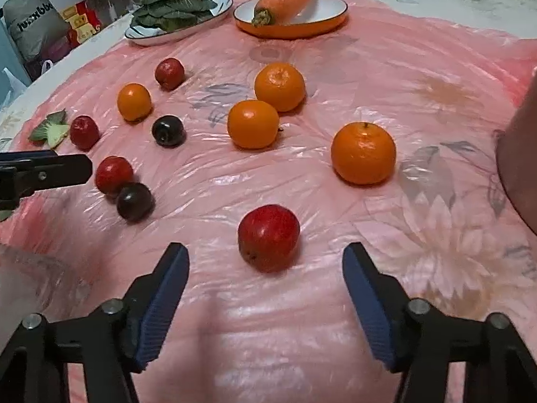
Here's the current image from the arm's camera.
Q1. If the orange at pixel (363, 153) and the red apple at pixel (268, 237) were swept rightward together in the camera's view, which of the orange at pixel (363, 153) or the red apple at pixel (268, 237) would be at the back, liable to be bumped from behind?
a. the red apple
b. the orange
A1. a

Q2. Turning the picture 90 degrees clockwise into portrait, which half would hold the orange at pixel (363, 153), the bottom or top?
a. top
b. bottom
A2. b

